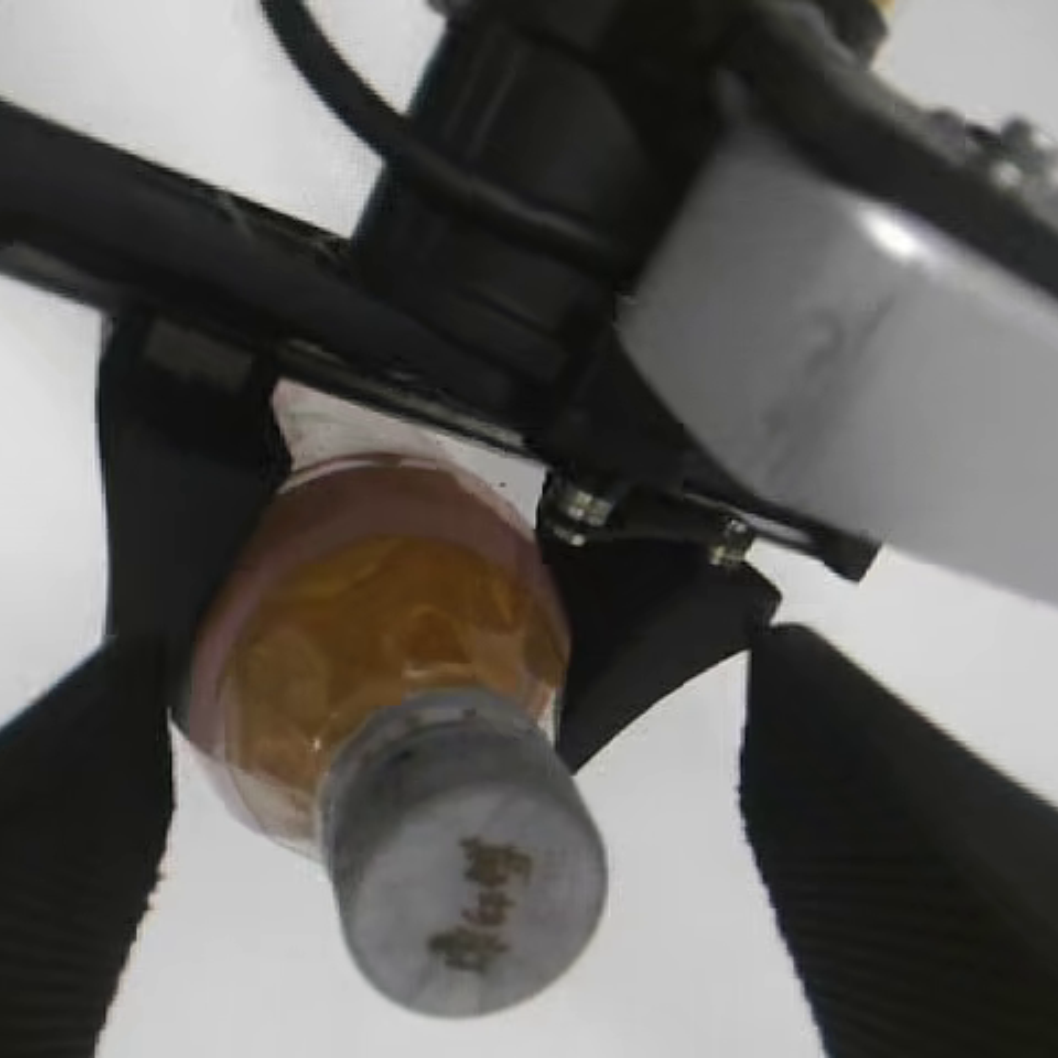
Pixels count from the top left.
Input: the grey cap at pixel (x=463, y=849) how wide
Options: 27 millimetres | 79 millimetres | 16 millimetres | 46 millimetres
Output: 27 millimetres
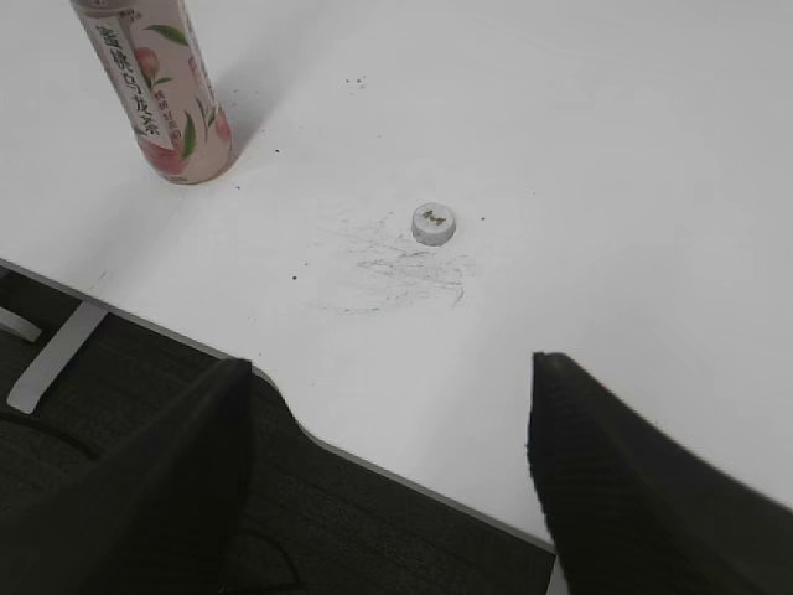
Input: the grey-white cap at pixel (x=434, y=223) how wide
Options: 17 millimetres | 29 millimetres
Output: 29 millimetres
